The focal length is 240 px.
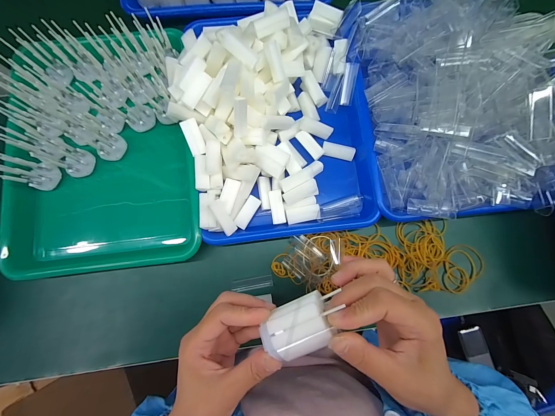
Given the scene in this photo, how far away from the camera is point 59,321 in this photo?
333mm

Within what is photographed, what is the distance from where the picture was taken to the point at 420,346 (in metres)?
0.18

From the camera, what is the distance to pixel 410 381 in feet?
0.58

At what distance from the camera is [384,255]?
335 millimetres

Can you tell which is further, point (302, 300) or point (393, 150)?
point (393, 150)

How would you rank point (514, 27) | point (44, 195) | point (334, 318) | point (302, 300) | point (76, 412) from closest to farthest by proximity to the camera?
1. point (334, 318)
2. point (302, 300)
3. point (514, 27)
4. point (44, 195)
5. point (76, 412)

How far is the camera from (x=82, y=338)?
33.3 cm

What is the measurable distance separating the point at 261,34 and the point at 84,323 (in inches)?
17.80

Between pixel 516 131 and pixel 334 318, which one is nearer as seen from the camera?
pixel 334 318

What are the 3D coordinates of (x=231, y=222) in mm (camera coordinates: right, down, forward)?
(-58, 18, 311)

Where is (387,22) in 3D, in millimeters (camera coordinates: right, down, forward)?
(159, -268, 353)

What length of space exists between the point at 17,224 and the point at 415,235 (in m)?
0.53

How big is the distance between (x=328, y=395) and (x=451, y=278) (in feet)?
0.73

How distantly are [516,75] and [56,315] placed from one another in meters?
0.64

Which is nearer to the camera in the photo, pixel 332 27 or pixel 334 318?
pixel 334 318

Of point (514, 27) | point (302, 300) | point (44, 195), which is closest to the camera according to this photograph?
point (302, 300)

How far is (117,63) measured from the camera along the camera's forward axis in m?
0.35

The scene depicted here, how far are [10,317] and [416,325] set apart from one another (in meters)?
0.49

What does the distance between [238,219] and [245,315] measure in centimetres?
14.2

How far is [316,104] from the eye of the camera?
36.0cm

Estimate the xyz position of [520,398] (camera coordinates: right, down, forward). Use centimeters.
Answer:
(22.5, 17.6, 22.6)

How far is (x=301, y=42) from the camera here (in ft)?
1.06

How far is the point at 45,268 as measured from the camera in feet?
1.05
